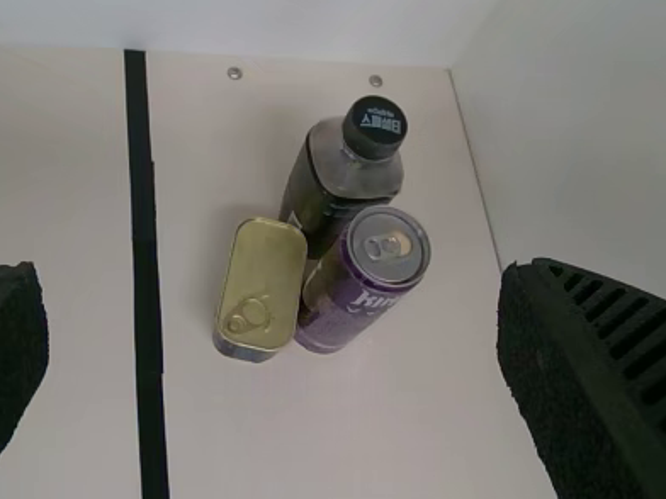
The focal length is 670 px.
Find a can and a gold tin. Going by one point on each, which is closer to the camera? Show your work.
Can: at (378, 258), depth ≈ 40.1 cm
Gold tin: at (260, 296), depth ≈ 48.3 cm
Depths: 40.1 < 48.3
Closer to the camera: can
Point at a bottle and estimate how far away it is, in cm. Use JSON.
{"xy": [347, 170], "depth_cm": 44.7}
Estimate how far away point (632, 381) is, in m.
0.08
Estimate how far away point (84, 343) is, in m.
0.48
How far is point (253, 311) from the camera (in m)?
0.48
